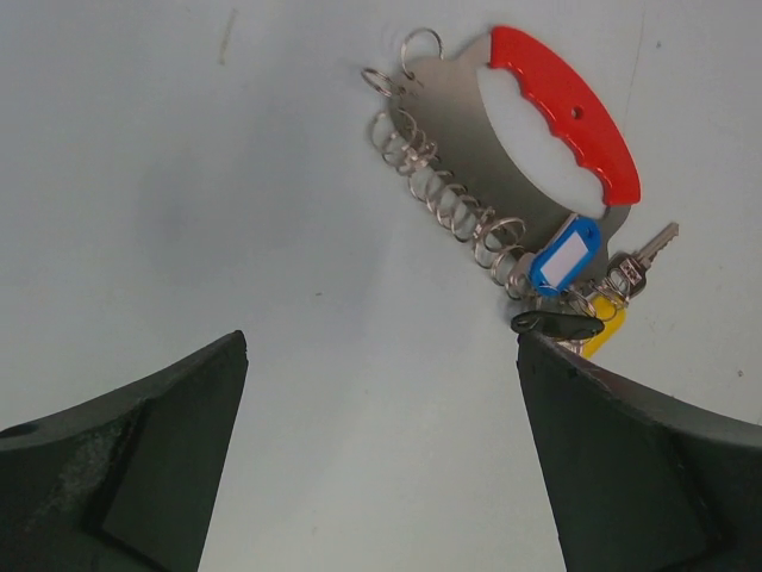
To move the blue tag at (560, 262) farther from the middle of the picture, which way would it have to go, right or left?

right

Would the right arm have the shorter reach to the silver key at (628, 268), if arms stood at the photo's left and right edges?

yes

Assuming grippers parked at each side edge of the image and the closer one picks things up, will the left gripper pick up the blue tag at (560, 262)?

no

